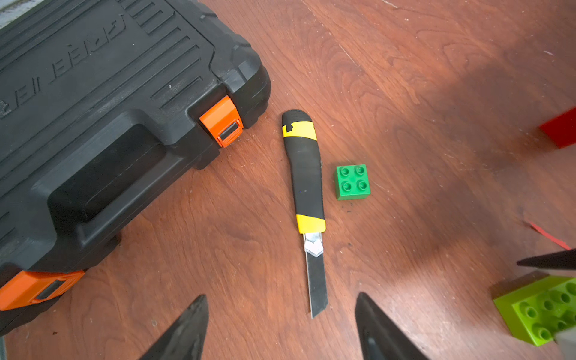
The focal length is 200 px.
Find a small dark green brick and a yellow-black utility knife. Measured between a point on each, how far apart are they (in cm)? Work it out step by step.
Small dark green brick: pixel (351, 182), depth ≈ 21.8 cm
Yellow-black utility knife: pixel (306, 174), depth ≈ 22.6 cm
Offset in the image plane ≈ 4.8 cm
Depth offset = 22.6 - 21.8 = 0.8 cm
Distance = sqrt(offset in the image plane^2 + depth offset^2) = sqrt(4.8^2 + 0.8^2) = 4.9 cm
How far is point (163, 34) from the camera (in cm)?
21.6
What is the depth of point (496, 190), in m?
0.223
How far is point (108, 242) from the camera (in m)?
0.217
